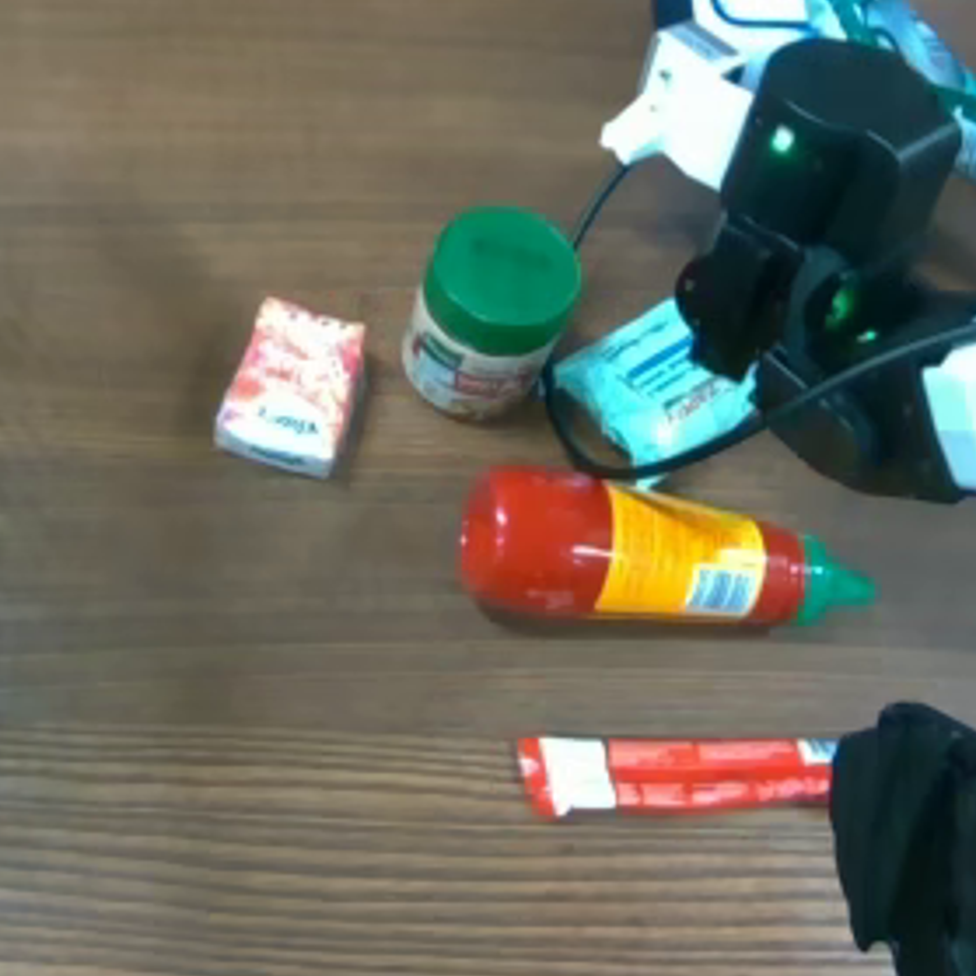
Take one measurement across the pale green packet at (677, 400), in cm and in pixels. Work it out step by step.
Real size ≈ 6.7 cm
Opposite edges: (615, 334), (713, 439)
Size in the image = √((713 - 615)² + (439 - 334)²) = 144 px
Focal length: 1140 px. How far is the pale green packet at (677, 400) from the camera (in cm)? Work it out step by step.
Depth = focal length · real size / size in the image = 1140 · 6.7 / 144 = 53.0 cm
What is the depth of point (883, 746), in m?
0.09
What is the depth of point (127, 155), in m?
0.62
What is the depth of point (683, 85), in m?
0.53
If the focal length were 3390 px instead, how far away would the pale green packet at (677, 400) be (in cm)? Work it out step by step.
Depth = focal length · real size / size in the image = 3390 · 6.7 / 144 = 157.7 cm
